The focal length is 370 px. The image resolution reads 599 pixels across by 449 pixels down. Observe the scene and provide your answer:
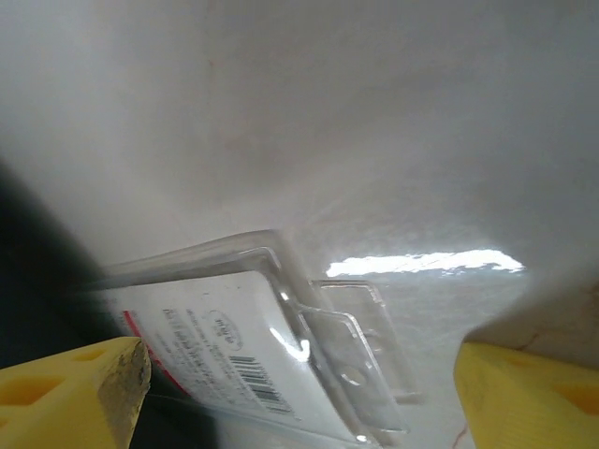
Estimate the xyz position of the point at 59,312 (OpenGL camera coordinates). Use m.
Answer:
(-0.142, -0.053, -0.217)

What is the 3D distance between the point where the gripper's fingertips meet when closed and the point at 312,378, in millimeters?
35

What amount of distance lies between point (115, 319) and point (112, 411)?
115 mm

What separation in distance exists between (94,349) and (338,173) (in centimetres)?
6.8

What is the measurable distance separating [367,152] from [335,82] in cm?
1.5

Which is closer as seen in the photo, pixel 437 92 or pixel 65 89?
pixel 437 92

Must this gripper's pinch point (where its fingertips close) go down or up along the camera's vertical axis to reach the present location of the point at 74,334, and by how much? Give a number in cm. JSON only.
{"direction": "down", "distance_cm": 3.1}

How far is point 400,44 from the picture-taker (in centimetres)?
6.3

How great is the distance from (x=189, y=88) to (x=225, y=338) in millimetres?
87

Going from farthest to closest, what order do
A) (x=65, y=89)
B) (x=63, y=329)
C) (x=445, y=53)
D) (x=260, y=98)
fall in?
(x=63, y=329) > (x=65, y=89) > (x=260, y=98) > (x=445, y=53)

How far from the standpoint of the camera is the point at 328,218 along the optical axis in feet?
0.289

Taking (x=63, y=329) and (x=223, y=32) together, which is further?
(x=63, y=329)

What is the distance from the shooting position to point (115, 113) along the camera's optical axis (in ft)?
0.368

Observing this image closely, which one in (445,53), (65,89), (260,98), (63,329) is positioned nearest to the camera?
(445,53)

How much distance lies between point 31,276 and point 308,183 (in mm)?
220

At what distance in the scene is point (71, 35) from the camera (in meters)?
0.105

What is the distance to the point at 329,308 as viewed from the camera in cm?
10.5

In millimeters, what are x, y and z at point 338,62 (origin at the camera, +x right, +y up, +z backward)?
(8, 31, -70)

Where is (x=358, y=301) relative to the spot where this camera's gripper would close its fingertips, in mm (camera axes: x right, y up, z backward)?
(15, 13, -4)

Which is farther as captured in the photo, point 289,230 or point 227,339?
point 227,339

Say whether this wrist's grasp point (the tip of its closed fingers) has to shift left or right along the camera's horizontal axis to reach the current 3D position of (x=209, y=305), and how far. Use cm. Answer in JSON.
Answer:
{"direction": "left", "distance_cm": 3.2}

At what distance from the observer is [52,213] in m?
0.172

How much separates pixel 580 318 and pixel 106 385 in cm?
9.6

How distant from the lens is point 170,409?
218 millimetres

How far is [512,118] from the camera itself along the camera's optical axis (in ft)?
0.198

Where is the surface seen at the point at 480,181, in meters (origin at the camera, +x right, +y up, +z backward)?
(0.034, 0.008, -0.068)

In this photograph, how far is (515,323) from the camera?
78mm
